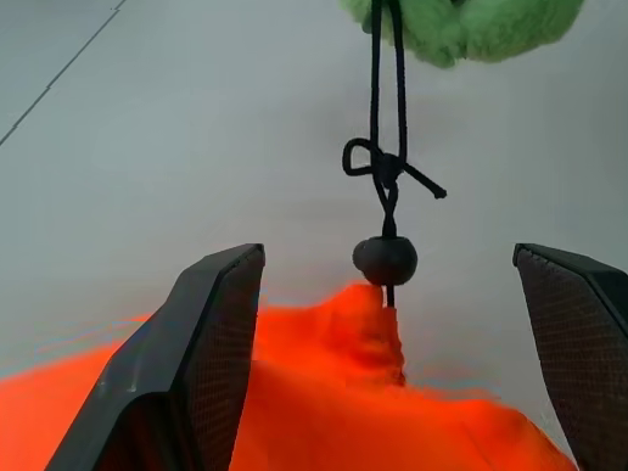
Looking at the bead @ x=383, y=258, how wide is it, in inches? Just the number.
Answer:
0.7
